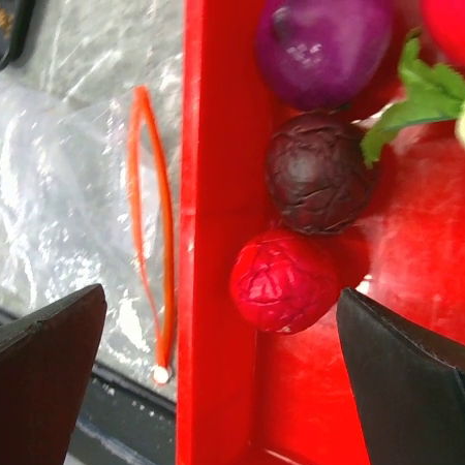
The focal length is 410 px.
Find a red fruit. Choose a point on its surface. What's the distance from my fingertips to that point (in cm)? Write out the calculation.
Where the fingertips would meet: pixel (217, 296), depth ≈ 14.9 cm
Red fruit: pixel (284, 282), depth ≈ 22.6 cm
Ahead = object depth - fingertip depth = 22.6 - 14.9 = 7.7 cm
Right of the fingertips ≈ 3.5 cm
Down from the fingertips ≈ 0.2 cm
Distance = √(ahead² + right² + down²) = √(7.7² + 3.5² + 0.2²) = 8.5 cm
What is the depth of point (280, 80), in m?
0.225
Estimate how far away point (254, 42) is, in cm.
23.3
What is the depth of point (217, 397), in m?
0.287
